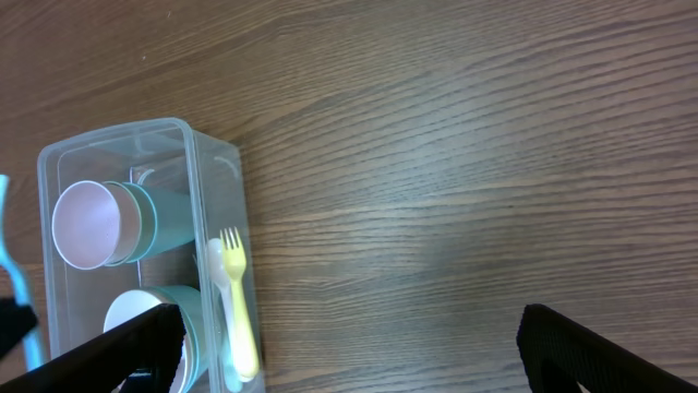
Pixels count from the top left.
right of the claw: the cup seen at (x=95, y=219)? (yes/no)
No
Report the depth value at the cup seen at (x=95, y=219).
29.6 centimeters or so.
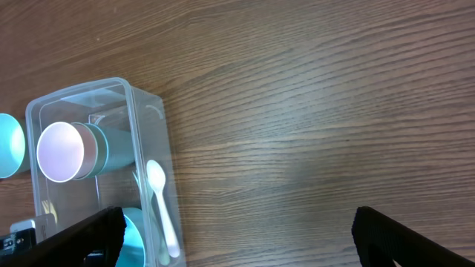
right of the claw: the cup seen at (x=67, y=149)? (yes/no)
No
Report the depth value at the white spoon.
38.5 centimeters or so.
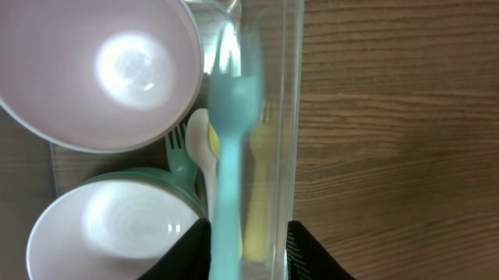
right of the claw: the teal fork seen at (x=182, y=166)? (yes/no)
No
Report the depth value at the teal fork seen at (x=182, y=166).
23.1 centimeters or so.
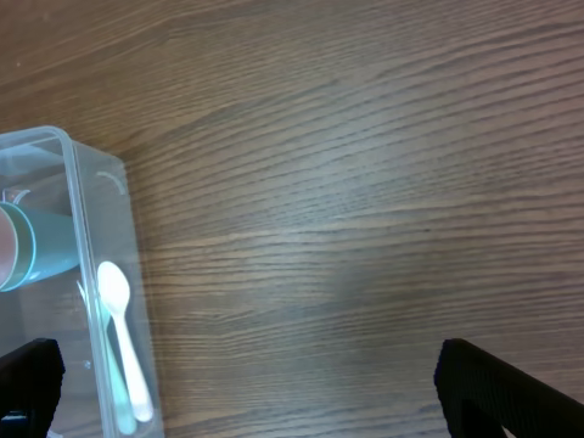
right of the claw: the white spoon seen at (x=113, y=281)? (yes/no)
No
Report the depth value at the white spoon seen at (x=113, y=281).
38.7 centimeters or so.
